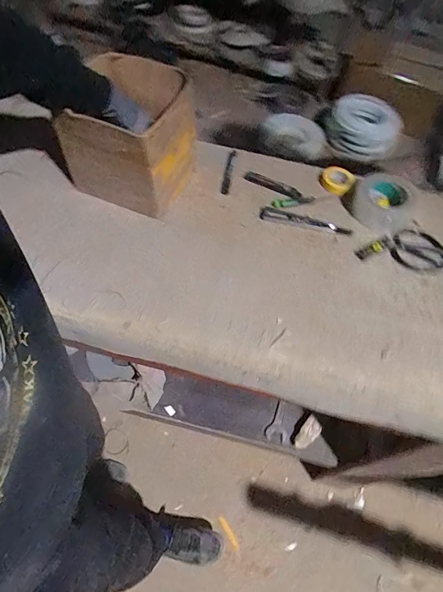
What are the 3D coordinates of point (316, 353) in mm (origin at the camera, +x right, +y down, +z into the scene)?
(153, 93, 585)

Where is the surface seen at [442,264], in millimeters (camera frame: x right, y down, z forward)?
(418, -59, 688)

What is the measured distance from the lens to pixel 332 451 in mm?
1111

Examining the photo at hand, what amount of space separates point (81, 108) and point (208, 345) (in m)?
0.412

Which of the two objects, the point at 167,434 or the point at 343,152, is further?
the point at 343,152

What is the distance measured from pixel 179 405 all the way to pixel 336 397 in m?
0.642

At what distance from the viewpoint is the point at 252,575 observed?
118.0 cm

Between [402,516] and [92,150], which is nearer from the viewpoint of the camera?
[92,150]

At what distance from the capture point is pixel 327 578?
4.124 feet

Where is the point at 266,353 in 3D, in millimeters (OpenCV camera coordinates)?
(71, 89, 572)

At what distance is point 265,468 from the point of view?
4.408ft

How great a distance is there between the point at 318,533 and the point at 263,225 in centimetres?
118.8

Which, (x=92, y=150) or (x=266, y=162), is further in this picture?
(x=266, y=162)

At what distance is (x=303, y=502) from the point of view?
1328mm

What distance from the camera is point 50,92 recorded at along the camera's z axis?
549mm

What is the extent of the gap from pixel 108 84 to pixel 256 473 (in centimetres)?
129.1

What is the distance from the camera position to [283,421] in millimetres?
1115

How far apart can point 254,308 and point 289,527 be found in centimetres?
107.0

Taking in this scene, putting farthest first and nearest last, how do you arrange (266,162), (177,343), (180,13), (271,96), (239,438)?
(271,96)
(180,13)
(239,438)
(266,162)
(177,343)

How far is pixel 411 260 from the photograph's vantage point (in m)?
0.689

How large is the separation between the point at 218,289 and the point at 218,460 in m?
0.965

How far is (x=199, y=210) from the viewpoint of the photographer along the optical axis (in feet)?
2.375

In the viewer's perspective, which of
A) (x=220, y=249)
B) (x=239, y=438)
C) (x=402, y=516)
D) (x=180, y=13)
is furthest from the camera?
(x=180, y=13)
